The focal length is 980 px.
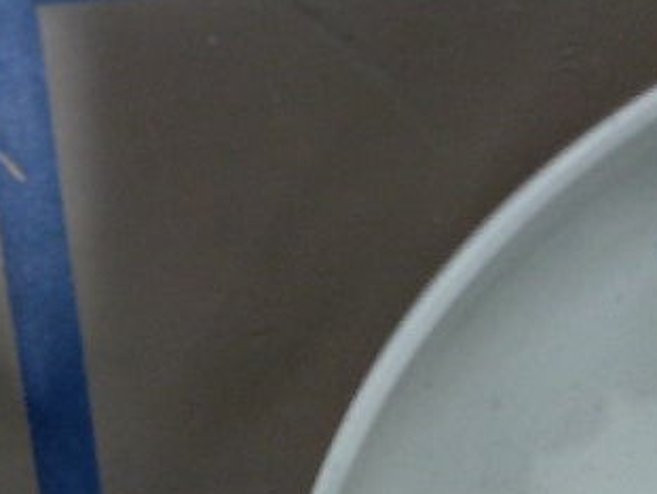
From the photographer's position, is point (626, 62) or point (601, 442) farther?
point (601, 442)

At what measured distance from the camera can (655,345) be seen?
18.9cm

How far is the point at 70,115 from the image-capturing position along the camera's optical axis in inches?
5.72

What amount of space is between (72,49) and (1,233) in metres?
0.031

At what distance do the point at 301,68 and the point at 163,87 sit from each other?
0.021 meters

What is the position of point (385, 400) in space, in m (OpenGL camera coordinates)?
(0.010, -0.026, -0.167)

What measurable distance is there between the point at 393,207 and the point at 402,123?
14 mm

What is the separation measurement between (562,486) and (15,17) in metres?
0.131

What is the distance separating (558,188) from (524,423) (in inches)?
1.90

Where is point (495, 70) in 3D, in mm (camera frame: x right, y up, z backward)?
(26, 28, -159)

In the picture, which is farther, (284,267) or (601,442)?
(601,442)

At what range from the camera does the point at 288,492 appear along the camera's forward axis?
172 millimetres

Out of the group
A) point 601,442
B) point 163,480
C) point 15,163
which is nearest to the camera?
point 15,163

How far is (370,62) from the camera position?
0.504 ft

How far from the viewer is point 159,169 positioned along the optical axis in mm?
151

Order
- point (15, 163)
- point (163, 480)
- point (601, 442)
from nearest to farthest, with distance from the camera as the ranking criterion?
point (15, 163)
point (163, 480)
point (601, 442)

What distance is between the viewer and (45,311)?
6.01 inches

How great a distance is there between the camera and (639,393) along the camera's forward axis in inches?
7.51

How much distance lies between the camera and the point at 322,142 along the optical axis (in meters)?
0.155

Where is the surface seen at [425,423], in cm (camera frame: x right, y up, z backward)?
(1.7, -3.2, -17.8)

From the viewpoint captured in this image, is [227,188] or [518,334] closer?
[227,188]

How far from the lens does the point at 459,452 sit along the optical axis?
0.183 meters

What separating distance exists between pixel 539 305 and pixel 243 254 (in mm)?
56
